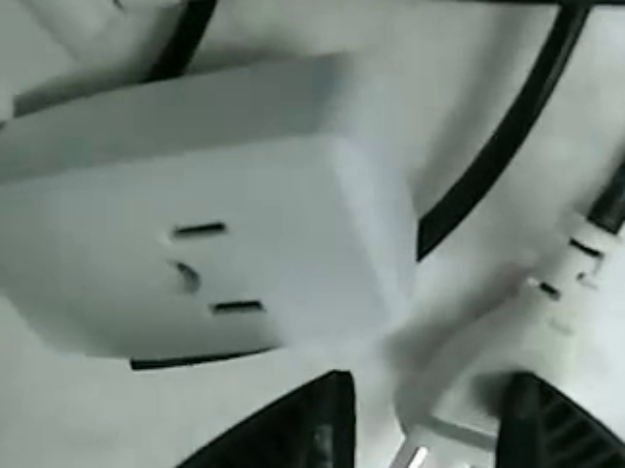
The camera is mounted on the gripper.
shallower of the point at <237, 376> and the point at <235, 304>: point at <235, 304>
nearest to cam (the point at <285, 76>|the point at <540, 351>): point at <285, 76>
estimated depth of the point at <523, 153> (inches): 4
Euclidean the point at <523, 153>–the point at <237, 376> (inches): 2
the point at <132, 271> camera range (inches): 4
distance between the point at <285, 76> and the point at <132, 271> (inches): 1
